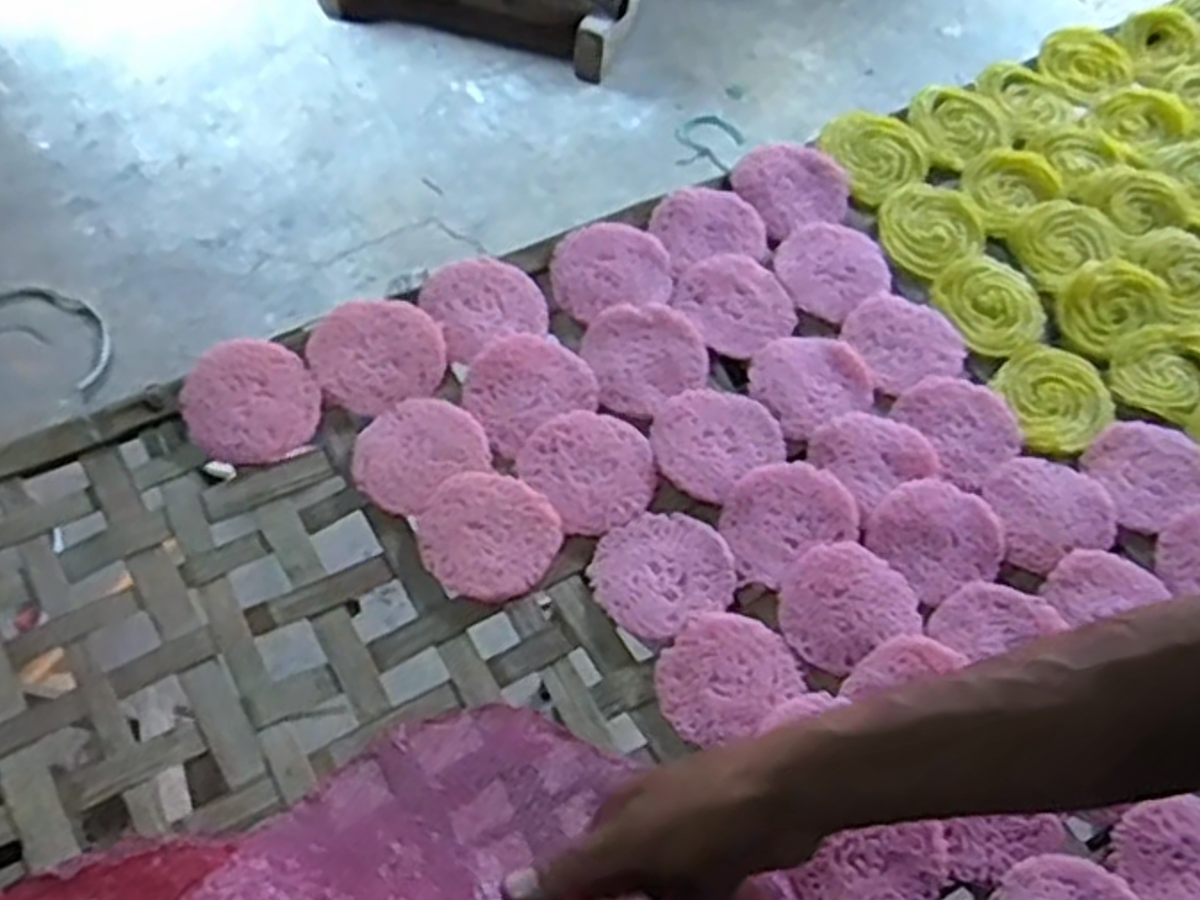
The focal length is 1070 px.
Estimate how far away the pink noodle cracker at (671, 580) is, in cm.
60.5
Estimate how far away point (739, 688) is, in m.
0.573
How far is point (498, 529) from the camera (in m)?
0.600
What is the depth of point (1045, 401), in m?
0.672
